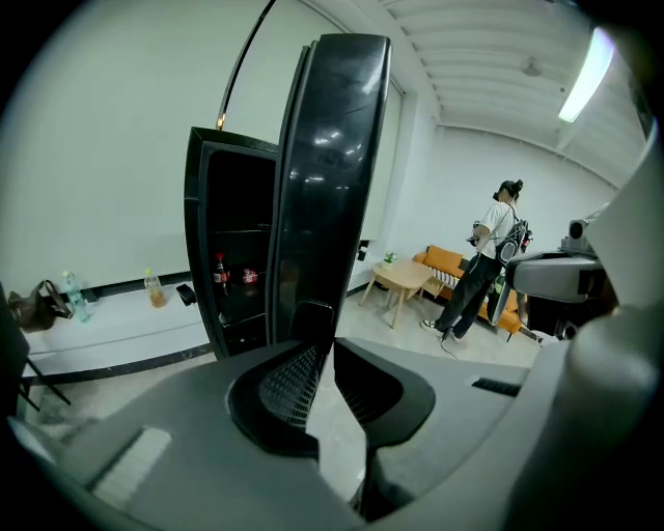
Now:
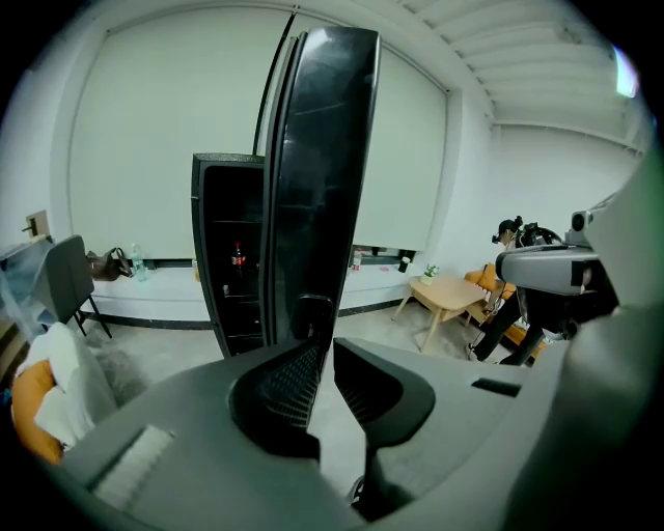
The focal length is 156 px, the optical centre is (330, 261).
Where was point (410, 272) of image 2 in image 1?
[368, 260]
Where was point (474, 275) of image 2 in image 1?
[420, 256]
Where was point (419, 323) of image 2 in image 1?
[381, 303]
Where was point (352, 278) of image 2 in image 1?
hidden
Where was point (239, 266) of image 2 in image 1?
[223, 283]
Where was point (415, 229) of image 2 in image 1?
[370, 221]
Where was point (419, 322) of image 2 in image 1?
[380, 302]
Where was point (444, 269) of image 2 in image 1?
[399, 254]
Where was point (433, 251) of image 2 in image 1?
[386, 239]
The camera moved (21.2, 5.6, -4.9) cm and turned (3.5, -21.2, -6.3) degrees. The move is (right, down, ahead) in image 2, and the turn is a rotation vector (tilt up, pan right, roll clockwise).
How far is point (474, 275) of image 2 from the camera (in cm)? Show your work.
In image 1: (420, 256)
Lens distortion: too large to triangulate
Depth by eye ≈ 164.7 cm
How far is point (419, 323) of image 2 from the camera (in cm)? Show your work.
In image 1: (381, 303)
Lens distortion: too large to triangulate
Depth by eye ≈ 143.0 cm
